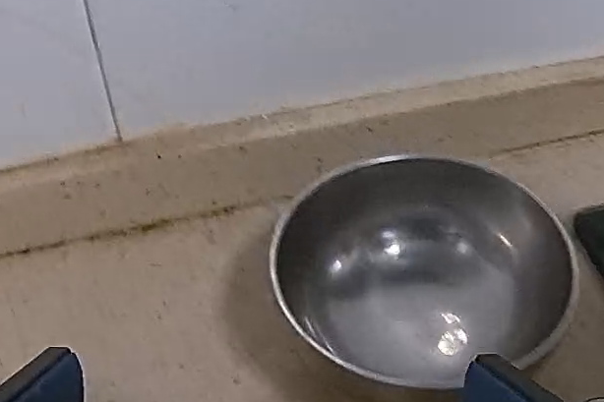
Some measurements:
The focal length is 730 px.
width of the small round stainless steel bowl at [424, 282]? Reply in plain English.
To fit around the small round stainless steel bowl at [424, 282], the fingers should spread 0.114 m.
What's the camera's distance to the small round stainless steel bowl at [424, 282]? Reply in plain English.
Measured from the camera, the small round stainless steel bowl at [424, 282] is 0.296 m away.
